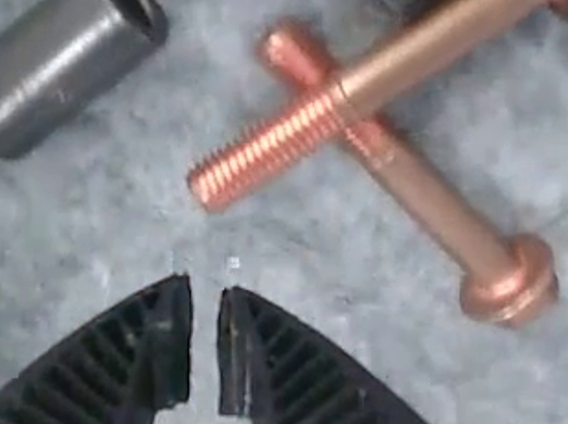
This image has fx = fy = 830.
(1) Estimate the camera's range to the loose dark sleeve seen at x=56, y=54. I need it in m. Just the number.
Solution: 0.132
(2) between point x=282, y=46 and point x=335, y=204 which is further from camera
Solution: point x=335, y=204
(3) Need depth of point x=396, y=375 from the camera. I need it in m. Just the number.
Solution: 0.184
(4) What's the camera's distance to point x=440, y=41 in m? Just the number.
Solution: 0.131
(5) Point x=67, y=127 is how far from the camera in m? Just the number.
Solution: 0.149
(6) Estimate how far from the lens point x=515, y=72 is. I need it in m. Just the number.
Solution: 0.146
